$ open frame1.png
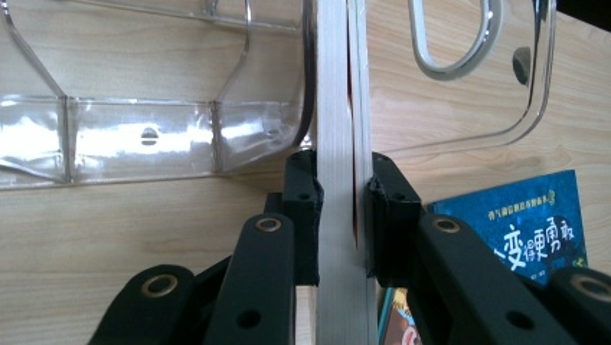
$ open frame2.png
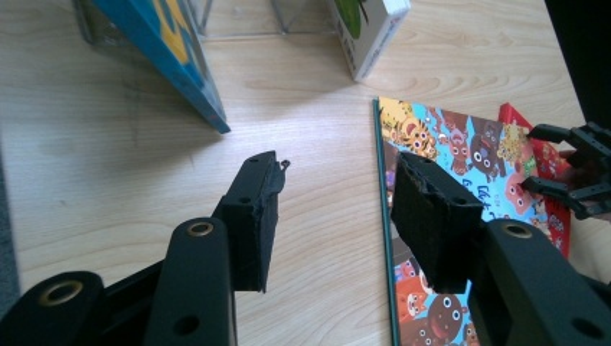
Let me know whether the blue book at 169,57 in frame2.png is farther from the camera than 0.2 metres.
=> no
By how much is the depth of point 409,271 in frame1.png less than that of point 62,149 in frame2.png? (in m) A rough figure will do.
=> 0.12 metres
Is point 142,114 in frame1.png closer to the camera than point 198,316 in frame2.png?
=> no
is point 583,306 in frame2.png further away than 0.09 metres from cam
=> no
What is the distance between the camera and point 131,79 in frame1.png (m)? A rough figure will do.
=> 0.18 metres
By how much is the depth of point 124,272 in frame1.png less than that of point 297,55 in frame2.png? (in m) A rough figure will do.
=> 0.13 metres
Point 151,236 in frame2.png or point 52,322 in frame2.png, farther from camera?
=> point 151,236 in frame2.png
